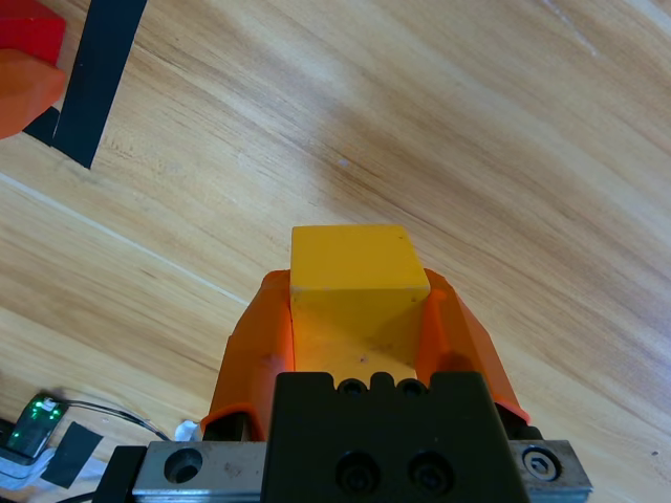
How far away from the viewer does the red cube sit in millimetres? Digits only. 155
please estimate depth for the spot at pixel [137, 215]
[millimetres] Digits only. 216
